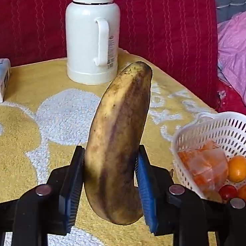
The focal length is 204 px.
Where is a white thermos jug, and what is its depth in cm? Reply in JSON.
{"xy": [91, 29], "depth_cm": 39.5}
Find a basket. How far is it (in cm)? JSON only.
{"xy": [240, 135], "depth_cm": 27.7}
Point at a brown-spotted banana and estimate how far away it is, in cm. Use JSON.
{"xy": [117, 142], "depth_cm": 10.3}
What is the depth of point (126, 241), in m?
0.193
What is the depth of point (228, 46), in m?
1.164
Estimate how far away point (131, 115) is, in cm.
11.0
